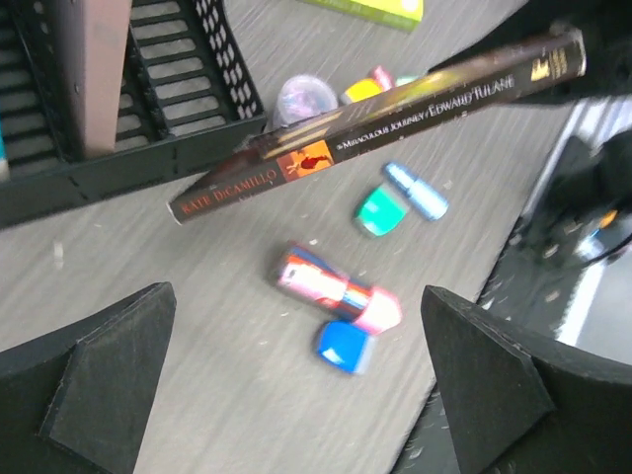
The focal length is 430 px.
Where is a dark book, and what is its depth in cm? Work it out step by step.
Pixel: (283, 155)
Endpoints: (181, 193), (583, 45)
Size in the image = sqrt((583 - 181)**2 + (193 - 45)**2) = 428 px
Real size ~ 19.4 cm
Depth = focal length * real size / size in the image = 430 * 19.4 / 428 = 19.5 cm
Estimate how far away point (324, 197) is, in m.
0.470
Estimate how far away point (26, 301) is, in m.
0.365
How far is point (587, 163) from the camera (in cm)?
58.0
